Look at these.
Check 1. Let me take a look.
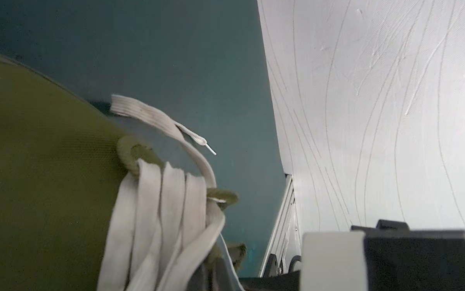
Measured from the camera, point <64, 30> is 13.8 cm away.
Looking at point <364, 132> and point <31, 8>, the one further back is point <364, 132>.
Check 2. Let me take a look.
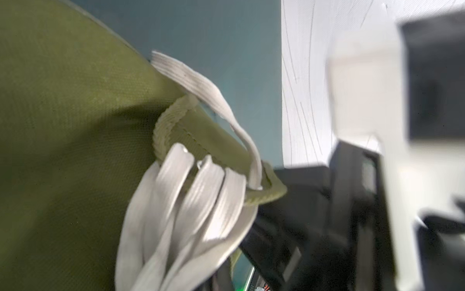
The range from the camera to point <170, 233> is 9.5 cm.
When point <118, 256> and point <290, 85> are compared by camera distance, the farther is point <290, 85>.
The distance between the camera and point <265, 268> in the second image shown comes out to 14.7 cm.
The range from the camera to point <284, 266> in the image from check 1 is 60.0 cm.
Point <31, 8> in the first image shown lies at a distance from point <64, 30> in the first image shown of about 1.8 cm.
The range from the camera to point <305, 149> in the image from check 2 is 60.9 cm.
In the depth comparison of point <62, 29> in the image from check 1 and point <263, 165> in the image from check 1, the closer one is point <62, 29> in the image from check 1.
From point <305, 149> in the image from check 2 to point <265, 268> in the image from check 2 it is 48.7 cm.
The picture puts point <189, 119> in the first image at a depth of 25.2 cm.
